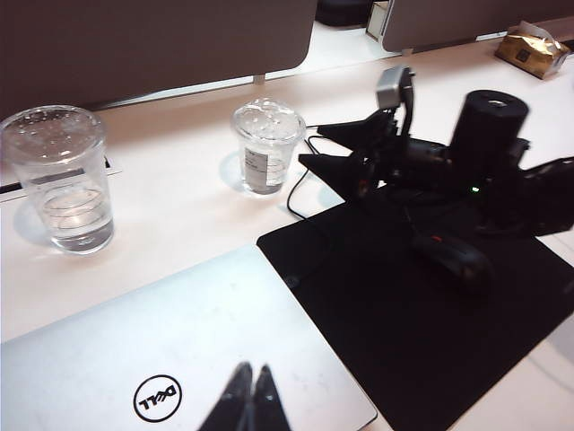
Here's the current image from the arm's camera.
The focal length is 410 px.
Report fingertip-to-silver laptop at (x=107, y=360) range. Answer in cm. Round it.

Approx. 33 cm.

